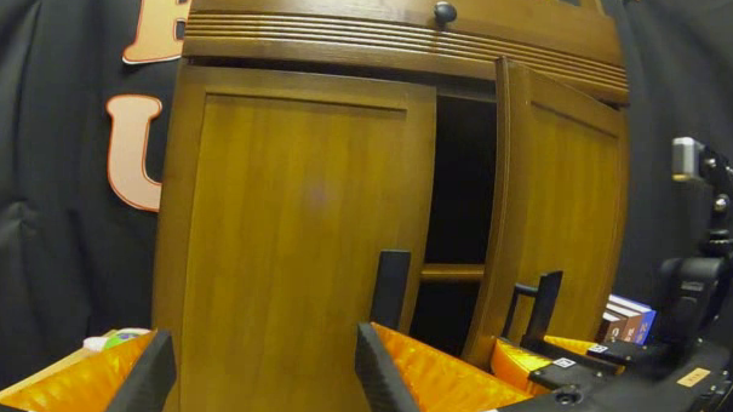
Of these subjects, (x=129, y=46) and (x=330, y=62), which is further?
(x=129, y=46)

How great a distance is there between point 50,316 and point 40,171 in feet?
1.560

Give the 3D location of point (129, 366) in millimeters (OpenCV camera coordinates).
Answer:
(-75, 67, 105)

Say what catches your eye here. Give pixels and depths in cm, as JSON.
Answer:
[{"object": "dark upright handle", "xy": [391, 284], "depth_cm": 39.1}, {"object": "rail", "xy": [453, 273], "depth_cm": 44.4}, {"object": "wooden shoe cabinet", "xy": [391, 36], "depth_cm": 38.7}, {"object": "drawer knob", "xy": [445, 10], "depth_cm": 37.7}]

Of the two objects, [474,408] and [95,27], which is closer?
[474,408]

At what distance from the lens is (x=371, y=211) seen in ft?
1.355

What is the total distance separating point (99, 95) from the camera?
0.789 meters

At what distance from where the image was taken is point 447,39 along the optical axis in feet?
1.304

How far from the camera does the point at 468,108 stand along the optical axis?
0.438 m

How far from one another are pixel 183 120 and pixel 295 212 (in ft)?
0.536

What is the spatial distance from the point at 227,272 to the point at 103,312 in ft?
2.687

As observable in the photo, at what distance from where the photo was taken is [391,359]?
133mm

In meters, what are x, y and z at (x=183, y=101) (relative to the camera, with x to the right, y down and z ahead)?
(-0.191, -0.126, 0.362)

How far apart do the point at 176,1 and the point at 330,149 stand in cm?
79.8

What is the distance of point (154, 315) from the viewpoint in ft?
1.235

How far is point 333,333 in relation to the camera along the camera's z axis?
16.55 inches

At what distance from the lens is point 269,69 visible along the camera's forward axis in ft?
1.262

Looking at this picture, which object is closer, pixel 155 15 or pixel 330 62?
pixel 330 62
